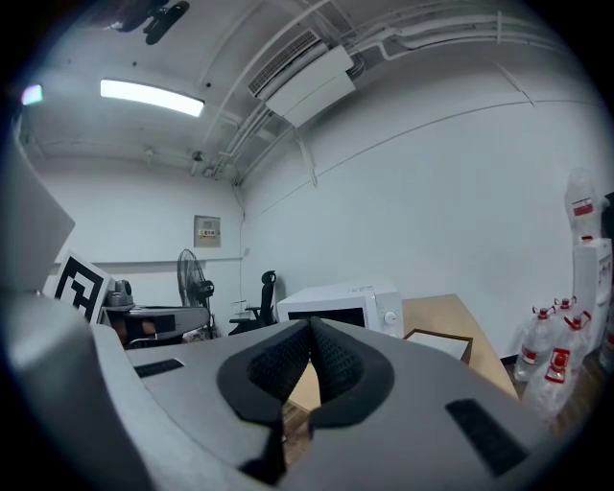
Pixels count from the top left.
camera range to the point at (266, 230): 244 cm.
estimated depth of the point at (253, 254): 269 cm.
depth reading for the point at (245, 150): 235 cm.
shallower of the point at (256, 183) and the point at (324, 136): The point at (324, 136).
